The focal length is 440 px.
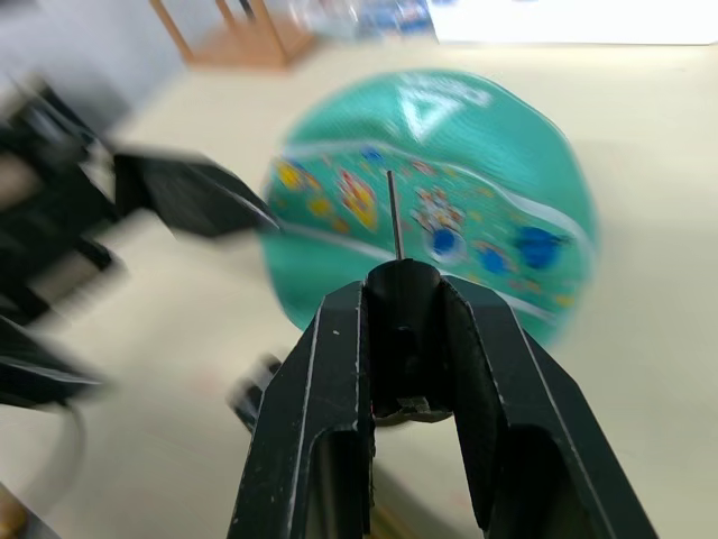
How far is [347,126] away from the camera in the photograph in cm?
21.3

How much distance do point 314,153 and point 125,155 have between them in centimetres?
9.6

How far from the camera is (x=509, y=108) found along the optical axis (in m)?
0.197

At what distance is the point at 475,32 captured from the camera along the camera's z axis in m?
0.485

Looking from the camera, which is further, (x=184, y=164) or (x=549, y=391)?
(x=184, y=164)

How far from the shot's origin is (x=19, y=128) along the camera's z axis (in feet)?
0.446

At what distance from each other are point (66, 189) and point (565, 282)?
203 mm

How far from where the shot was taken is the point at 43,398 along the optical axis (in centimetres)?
12.3

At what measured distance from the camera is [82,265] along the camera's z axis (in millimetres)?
163

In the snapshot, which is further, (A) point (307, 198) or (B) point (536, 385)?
(A) point (307, 198)

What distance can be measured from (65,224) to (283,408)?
0.139 m

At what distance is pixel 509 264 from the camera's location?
20.5cm

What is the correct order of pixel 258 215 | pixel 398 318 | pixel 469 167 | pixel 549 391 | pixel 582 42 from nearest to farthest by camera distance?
pixel 549 391, pixel 398 318, pixel 258 215, pixel 469 167, pixel 582 42

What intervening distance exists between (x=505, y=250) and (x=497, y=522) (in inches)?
6.03

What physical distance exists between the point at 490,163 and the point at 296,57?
0.533 meters

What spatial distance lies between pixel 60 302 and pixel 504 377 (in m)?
0.161

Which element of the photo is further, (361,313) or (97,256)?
(97,256)

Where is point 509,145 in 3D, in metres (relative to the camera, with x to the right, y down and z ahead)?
(0.064, -0.051, 0.185)

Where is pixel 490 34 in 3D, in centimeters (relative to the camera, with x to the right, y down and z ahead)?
(14.4, -25.5, 47.6)

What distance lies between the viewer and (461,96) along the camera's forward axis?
19.2cm

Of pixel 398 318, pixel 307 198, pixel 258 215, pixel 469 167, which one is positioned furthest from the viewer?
pixel 307 198

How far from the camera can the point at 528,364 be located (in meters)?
0.067

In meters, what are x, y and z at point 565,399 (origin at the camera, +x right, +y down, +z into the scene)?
(0.030, 0.020, 0.063)
